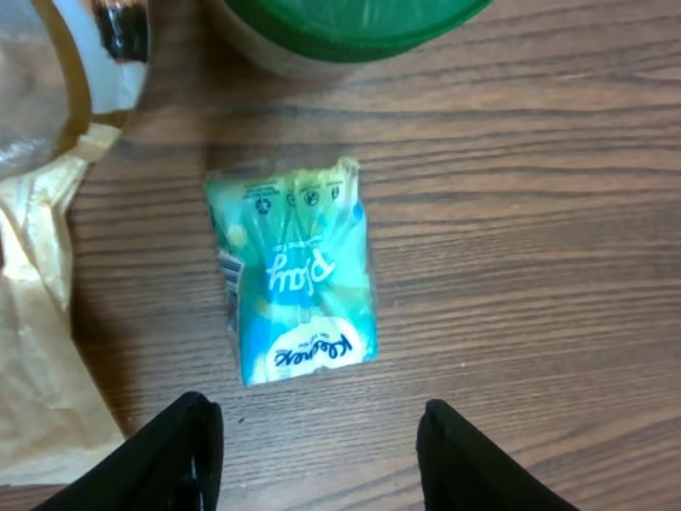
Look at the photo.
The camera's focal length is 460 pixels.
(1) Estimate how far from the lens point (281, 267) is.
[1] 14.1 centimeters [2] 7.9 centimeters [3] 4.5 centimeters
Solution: [1]
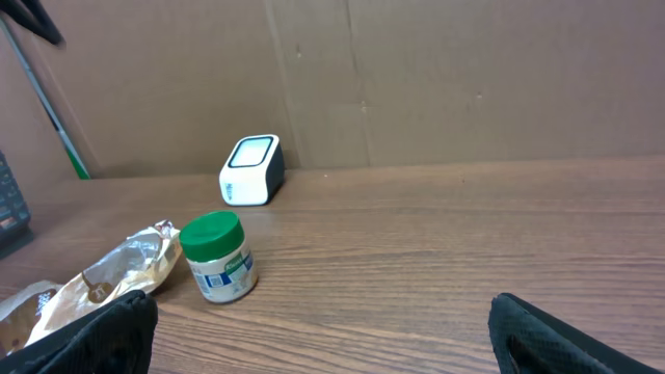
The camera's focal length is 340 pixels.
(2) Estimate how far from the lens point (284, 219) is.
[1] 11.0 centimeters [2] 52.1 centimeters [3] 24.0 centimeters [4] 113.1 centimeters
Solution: [2]
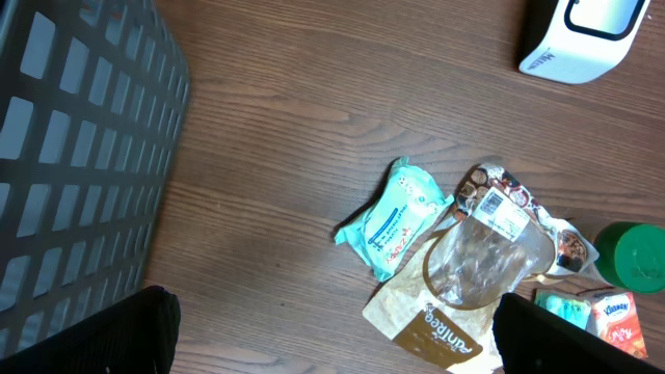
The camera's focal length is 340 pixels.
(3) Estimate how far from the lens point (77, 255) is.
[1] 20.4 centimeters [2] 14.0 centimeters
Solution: [1]
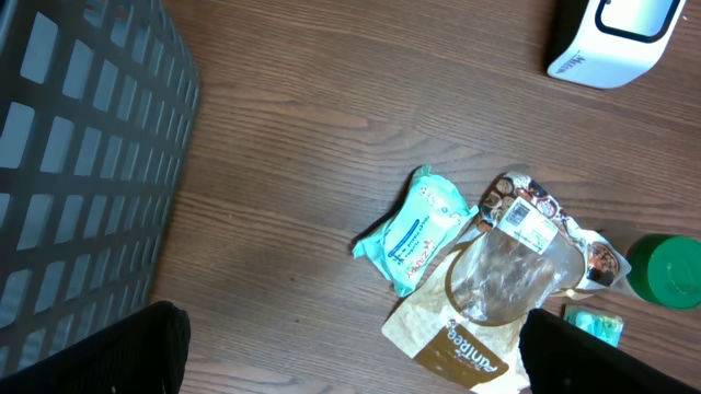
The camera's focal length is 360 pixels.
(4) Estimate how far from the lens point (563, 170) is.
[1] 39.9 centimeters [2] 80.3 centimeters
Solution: [1]
